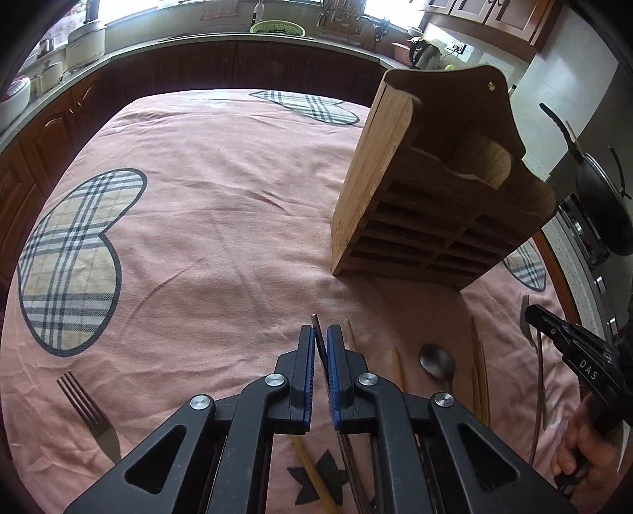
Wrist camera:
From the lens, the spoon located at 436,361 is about 6.8in away.
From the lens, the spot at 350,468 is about 4.8in away.
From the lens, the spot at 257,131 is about 11.0in away.
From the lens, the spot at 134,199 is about 7.3in away.
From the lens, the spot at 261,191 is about 8.8in away.
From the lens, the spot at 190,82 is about 34.0in away.
